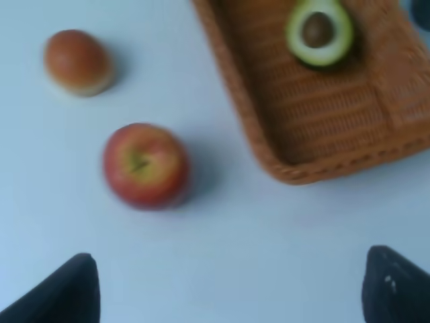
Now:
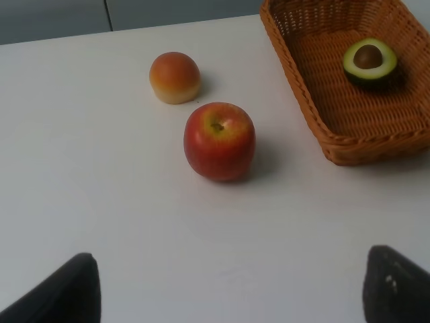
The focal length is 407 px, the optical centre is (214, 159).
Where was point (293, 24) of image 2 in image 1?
out of view
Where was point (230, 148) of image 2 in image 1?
[159, 191]
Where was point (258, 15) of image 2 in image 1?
out of view
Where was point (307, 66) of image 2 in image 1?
[246, 31]
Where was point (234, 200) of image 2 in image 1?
[171, 230]
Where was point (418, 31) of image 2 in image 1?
out of view
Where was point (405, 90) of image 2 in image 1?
[360, 61]
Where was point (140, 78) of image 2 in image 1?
[33, 57]
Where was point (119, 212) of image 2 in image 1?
[35, 264]
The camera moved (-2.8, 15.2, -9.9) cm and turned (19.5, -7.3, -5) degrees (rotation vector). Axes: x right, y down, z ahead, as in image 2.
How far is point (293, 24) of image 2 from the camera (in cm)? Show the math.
Same point in image 1: out of view, so can't triangulate
Depth by eye: about 60.8 cm
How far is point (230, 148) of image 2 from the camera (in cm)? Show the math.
Same point in image 1: (159, 191)
Lens distortion: small
With the camera's turn undone = (159, 191) rotated by (-19.5, 7.3, 5) degrees = (200, 336)
Disparity in y = 336 - 148 = 188 px
Pixels from centre = 336 - 159 = 177 px
Depth = (focal length * move down - pixels from centre * move ahead) / disparity = (407 * 15.2 - 177 * (-9.9)) / 188 = (6186.4 - (-1752.3)) / 188 = 7938.7 / 188 = 42.2 cm
